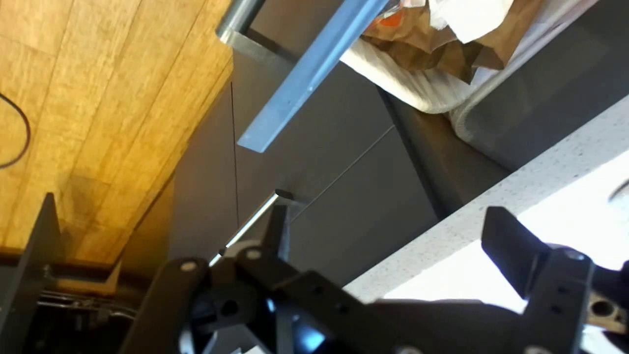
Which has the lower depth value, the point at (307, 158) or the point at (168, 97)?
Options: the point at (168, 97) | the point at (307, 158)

the point at (307, 158)

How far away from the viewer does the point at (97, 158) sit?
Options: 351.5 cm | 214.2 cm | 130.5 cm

130.5 cm

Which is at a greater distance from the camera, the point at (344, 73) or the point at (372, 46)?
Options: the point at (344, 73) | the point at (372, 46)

the point at (344, 73)

